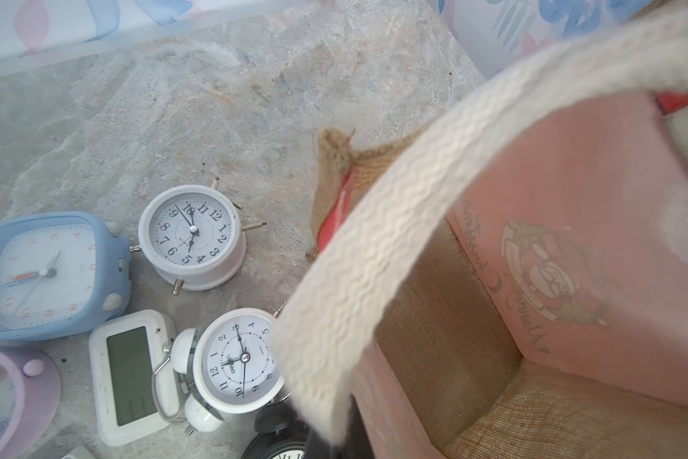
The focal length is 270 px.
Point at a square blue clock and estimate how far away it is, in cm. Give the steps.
Position in the image: (49, 279)
Edges: (49, 213), (49, 338)
Size in pixels = 338 − 213 = 125 px
Real size ≈ 9.2 cm
Distance from the camera = focal length × real size / size in pixels = 270 × 9.2 / 125 = 19.9 cm
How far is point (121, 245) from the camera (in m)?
0.238
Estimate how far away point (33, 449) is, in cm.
21.3
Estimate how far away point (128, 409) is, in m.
0.211
